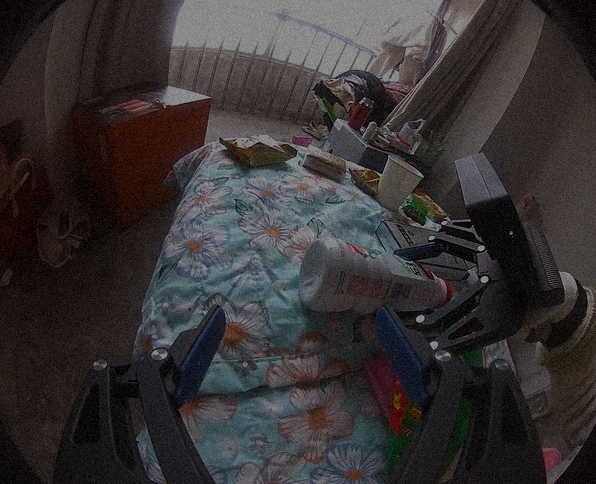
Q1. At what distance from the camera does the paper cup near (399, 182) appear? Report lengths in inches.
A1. 13.5in

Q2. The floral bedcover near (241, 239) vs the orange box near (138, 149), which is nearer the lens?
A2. the floral bedcover

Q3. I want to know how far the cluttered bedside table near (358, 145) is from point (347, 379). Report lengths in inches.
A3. 40.4in

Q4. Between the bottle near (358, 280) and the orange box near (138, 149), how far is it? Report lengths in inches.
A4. 28.8in

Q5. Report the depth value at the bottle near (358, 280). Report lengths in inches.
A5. 6.7in

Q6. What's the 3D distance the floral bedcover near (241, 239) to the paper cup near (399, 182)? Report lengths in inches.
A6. 10.8in

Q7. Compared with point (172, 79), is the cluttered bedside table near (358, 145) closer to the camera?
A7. yes

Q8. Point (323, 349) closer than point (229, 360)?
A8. no

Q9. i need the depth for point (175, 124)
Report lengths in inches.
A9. 24.2in

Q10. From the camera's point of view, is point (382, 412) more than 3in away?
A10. yes

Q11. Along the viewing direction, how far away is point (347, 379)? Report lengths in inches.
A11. 6.9in

